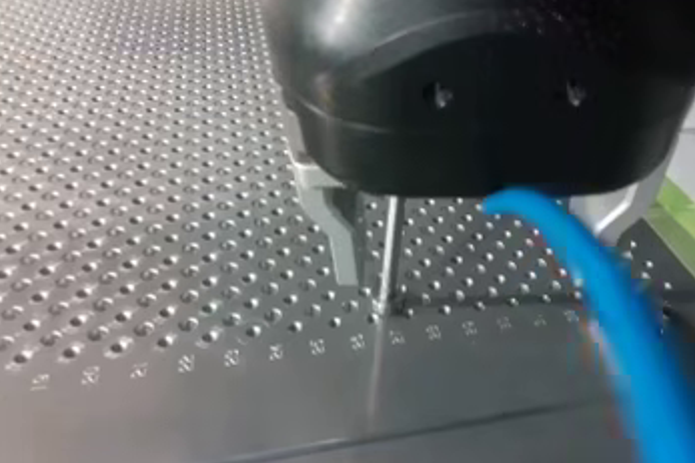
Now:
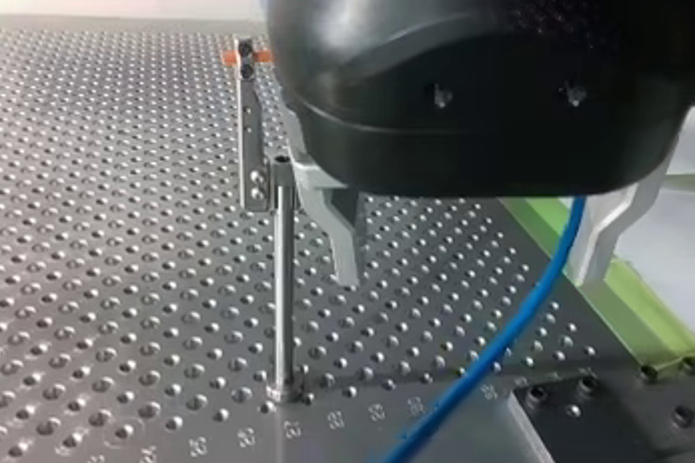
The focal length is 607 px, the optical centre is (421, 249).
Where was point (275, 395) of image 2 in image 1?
[379, 309]
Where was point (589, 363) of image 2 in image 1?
[666, 297]
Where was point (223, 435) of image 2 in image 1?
[337, 339]
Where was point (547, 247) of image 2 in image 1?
hidden
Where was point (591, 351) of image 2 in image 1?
[668, 286]
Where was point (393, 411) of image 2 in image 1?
[484, 328]
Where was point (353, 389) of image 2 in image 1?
[447, 308]
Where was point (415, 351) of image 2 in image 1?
[501, 279]
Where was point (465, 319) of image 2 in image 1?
[546, 252]
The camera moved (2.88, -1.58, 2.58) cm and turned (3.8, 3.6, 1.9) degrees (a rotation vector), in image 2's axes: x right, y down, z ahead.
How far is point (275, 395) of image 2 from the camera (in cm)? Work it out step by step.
In image 1: (379, 309)
Lens distortion: small
With the camera's turn undone = (379, 309) rotated by (-3.8, -3.6, -1.9) degrees = (343, 353)
Disparity in x = 343 - 275 = 68 px
Pixels from centre = 343 - 421 = -78 px
Depth = (focal length * move right - pixels from centre * move ahead) / disparity = (607 * 2.88 - (-78) * 2.58) / 68 = (1748.16 - (-201.24)) / 68 = 1949.4 / 68 = 28.7 cm
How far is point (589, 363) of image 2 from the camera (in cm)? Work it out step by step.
In image 1: (666, 297)
Lens distortion: small
With the camera's turn undone = (666, 297) rotated by (-3.8, -3.6, -1.9) degrees = (626, 329)
Disparity in x = 626 - 589 = 37 px
Pixels from centre = 626 - 421 = 205 px
Depth = (focal length * move right - pixels from centre * move ahead) / disparity = (607 * 2.88 - 205 * 2.58) / 37 = (1748.16 - 528.9) / 37 = 1219.26 / 37 = 33.0 cm
